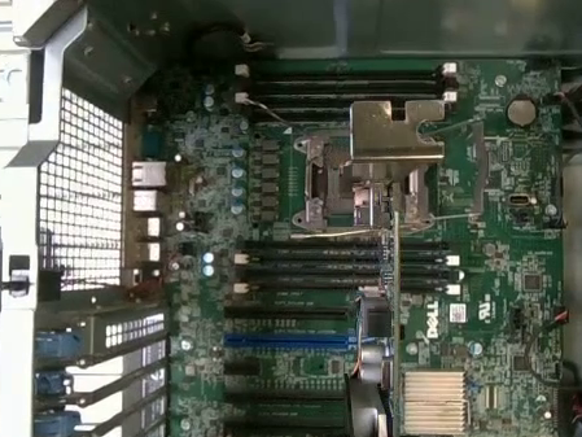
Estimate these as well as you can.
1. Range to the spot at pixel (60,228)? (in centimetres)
roughly 26.5 centimetres
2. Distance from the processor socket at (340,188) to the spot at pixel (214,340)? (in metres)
roughly 0.144 metres
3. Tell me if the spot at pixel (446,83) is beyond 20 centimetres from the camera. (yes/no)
yes
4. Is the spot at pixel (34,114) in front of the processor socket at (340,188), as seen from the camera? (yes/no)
yes
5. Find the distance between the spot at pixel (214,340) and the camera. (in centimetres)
roughly 37.5 centimetres
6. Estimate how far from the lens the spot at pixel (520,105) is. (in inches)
roughly 14.1 inches
